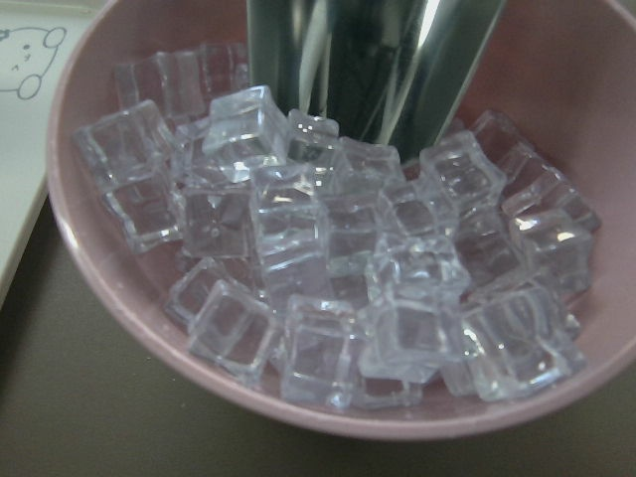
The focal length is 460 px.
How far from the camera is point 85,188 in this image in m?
0.139

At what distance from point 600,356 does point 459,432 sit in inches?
2.18

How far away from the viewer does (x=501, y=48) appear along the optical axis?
0.201 m

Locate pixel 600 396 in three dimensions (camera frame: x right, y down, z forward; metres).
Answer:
(0.122, 0.067, 0.200)

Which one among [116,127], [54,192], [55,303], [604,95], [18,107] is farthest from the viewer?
[18,107]

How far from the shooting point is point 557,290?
157 mm

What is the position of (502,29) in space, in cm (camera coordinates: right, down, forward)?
(7.9, -9.1, 19.7)

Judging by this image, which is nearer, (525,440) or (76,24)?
(525,440)

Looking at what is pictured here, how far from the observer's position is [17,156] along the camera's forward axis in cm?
24.4

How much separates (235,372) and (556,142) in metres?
0.169

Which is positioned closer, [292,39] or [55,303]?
[292,39]

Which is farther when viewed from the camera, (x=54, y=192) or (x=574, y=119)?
(x=574, y=119)

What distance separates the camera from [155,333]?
0.331 feet

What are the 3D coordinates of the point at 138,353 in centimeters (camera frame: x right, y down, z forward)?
(-7.9, 4.9, 20.2)

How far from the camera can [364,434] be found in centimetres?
8.8

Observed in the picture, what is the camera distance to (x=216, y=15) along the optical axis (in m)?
0.186

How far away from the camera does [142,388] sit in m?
0.196

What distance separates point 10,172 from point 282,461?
7.85 inches

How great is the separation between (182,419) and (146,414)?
0.050 feet

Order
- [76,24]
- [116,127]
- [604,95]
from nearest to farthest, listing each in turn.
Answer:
1. [116,127]
2. [604,95]
3. [76,24]

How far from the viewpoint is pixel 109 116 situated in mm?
155

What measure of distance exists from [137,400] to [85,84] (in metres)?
0.126

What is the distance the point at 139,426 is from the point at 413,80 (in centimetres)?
17.1
